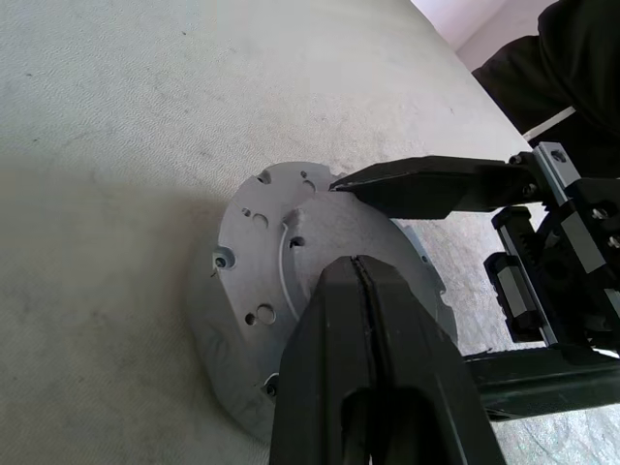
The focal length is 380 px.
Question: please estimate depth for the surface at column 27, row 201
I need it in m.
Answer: Around 0.104 m.

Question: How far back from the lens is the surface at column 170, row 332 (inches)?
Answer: 4.3 in.

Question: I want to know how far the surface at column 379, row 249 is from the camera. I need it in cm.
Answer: About 12.5 cm from the camera.

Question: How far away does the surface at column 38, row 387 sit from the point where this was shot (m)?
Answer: Close to 0.085 m.

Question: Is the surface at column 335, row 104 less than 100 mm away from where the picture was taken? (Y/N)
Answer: N

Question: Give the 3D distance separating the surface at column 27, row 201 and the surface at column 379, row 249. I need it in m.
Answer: Straight line: 0.104 m.

